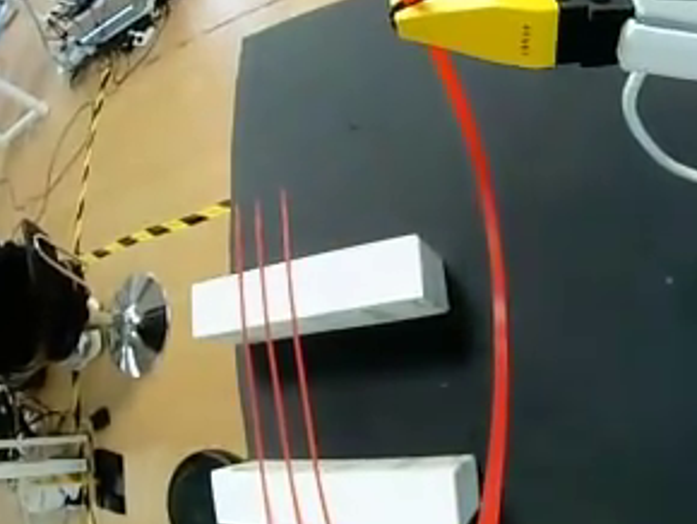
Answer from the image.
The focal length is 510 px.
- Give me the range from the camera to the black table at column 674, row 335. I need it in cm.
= 46.1
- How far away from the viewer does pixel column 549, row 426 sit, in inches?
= 19.5
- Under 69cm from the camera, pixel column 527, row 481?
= yes
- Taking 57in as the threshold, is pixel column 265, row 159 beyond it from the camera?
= no
